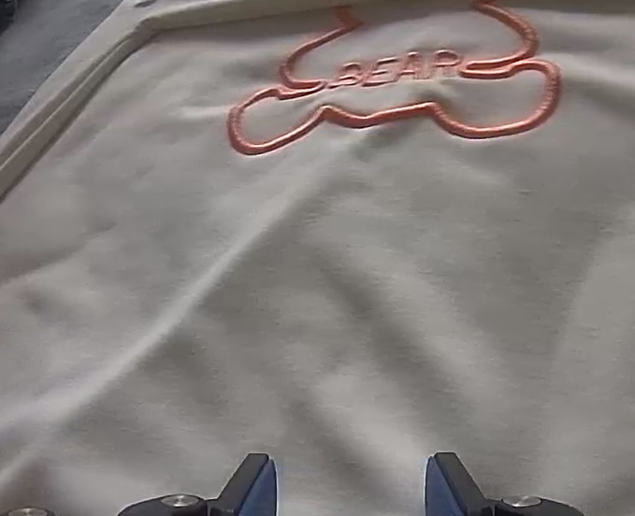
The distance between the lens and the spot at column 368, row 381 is 18.7 centimetres.
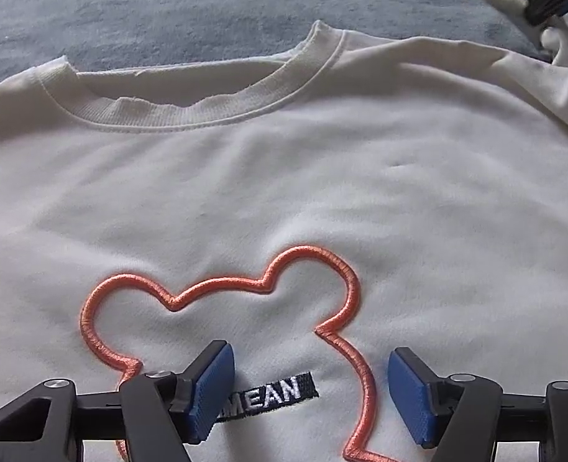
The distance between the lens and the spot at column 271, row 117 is 23.8 centimetres.
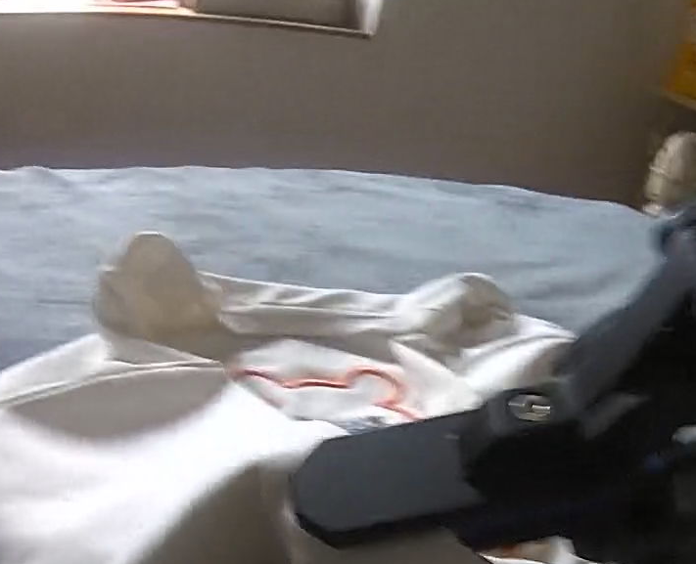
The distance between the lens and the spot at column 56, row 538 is 19.4 centimetres.
